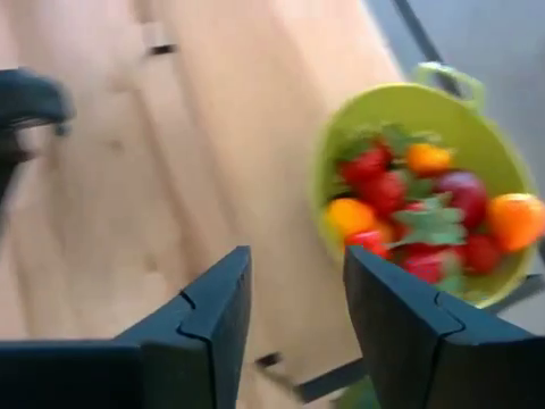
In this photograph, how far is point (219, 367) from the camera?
6.5 centimetres

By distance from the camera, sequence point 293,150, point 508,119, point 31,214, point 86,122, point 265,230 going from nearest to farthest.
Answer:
point 265,230 < point 293,150 < point 31,214 < point 86,122 < point 508,119

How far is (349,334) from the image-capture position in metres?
0.263

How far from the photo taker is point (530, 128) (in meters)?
1.698

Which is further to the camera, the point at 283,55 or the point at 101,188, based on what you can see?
the point at 101,188

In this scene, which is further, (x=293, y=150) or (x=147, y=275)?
(x=147, y=275)

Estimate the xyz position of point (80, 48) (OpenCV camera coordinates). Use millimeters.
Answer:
(-239, -194, 453)

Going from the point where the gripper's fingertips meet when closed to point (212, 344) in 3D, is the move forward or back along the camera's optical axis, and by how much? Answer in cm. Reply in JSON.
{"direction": "back", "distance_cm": 5.0}

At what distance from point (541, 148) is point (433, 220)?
1.853 metres

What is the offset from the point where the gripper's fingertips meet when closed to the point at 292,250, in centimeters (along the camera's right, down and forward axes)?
(0.5, 1.6, 16.5)

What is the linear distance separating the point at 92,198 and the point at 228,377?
37.9 centimetres

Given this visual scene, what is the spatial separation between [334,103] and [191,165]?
191mm

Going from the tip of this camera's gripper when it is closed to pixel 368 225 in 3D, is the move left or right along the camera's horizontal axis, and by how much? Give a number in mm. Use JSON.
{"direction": "right", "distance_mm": 49}

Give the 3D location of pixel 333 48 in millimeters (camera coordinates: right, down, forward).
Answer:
(56, -145, 342)

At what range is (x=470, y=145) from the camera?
26.9 cm

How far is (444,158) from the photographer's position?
26.5 cm

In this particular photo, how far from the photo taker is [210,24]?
1.065 ft

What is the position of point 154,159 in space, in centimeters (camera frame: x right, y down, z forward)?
(-13.6, -5.2, 42.8)

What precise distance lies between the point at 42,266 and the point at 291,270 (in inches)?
10.44

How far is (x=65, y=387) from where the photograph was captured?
1.39 inches

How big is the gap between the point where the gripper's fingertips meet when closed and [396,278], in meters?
0.032

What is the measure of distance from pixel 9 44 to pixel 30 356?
53.7 cm

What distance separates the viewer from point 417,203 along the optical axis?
0.232m

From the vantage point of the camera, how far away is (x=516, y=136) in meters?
1.665

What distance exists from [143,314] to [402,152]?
0.950 ft

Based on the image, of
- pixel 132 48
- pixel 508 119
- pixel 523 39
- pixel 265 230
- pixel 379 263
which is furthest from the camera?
pixel 523 39
